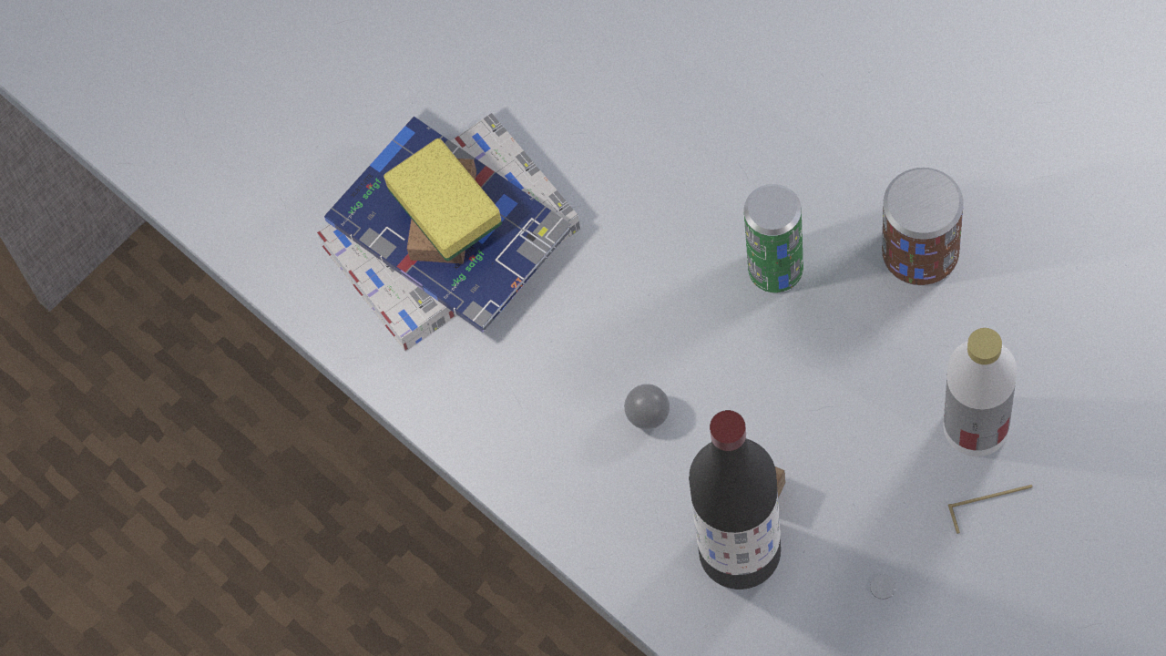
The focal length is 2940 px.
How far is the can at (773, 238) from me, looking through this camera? 2.70 m
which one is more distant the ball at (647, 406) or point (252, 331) point (252, 331)
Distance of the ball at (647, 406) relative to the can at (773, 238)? 0.20 m
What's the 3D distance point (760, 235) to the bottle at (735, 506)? 0.30 m
